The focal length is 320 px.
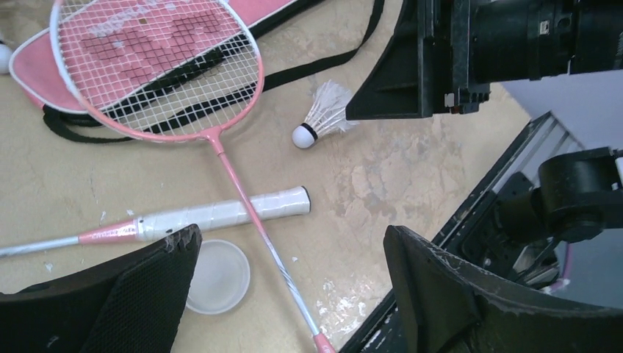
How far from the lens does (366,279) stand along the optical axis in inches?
13.68

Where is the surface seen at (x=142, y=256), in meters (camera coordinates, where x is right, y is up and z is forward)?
(-0.055, -0.024, 0.100)

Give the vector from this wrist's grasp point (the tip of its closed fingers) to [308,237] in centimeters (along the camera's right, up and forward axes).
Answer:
(0.0, -3.8, 19.6)

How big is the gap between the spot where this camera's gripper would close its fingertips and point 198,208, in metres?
0.178

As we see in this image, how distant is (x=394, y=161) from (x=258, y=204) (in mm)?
204

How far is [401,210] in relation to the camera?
0.399 m

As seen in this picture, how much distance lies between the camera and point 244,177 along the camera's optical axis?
1.133ft

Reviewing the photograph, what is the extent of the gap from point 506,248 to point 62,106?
0.529 metres

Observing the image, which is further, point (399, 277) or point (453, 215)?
point (453, 215)

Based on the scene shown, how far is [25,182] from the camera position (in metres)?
0.274

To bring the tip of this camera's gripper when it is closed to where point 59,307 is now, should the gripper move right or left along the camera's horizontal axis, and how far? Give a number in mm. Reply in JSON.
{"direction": "left", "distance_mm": 44}

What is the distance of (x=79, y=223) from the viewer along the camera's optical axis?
0.277 metres

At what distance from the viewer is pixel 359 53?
48.7cm

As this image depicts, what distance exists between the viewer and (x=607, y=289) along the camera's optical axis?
1.499ft

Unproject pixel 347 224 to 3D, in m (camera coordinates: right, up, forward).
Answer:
(0.036, -0.052, 0.366)

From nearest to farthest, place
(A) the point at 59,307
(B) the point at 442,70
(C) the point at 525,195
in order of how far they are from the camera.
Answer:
(A) the point at 59,307 → (B) the point at 442,70 → (C) the point at 525,195

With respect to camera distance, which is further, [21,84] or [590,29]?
[21,84]

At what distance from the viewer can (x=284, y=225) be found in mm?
340

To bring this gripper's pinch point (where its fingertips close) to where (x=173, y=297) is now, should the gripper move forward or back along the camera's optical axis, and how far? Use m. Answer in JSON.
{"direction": "back", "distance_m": 0.031}

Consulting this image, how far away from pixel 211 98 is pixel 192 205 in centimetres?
12.4

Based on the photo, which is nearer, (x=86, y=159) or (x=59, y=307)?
(x=59, y=307)

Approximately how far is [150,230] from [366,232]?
226 millimetres

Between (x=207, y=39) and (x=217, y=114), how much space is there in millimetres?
88

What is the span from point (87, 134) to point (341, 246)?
0.282 meters

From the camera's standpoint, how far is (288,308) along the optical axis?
0.308 m

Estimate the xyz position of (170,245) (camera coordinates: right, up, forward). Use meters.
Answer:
(-0.053, -0.024, 0.114)

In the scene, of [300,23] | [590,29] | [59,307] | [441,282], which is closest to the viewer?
[59,307]
